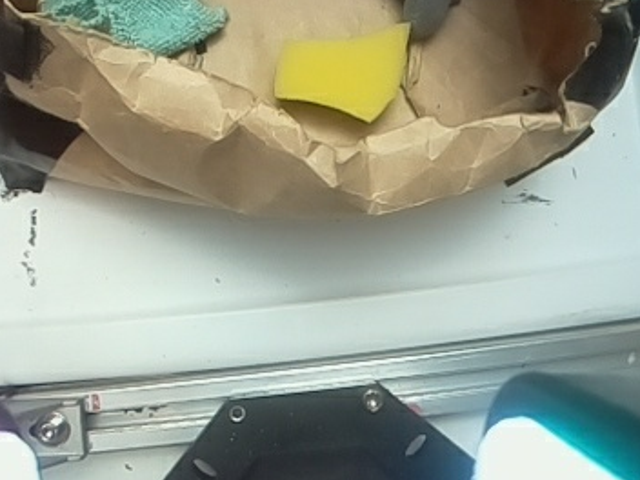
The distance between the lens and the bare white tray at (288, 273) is 28.1 cm.
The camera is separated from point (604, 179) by 30.1 cm.
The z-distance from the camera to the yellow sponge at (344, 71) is 26.6 cm.
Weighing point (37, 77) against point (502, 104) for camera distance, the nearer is point (37, 77).
